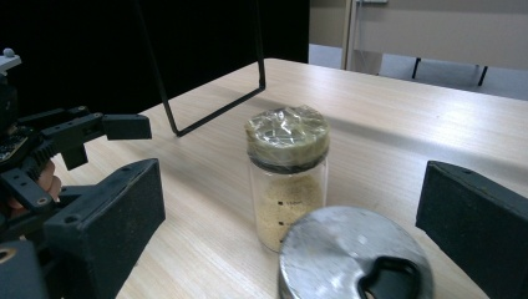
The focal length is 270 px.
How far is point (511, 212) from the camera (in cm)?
6.4
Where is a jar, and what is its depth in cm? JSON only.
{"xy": [288, 137], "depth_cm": 16.7}
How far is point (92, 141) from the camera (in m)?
0.401
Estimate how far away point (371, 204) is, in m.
0.260
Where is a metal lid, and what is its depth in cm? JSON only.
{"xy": [350, 256], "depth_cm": 10.1}
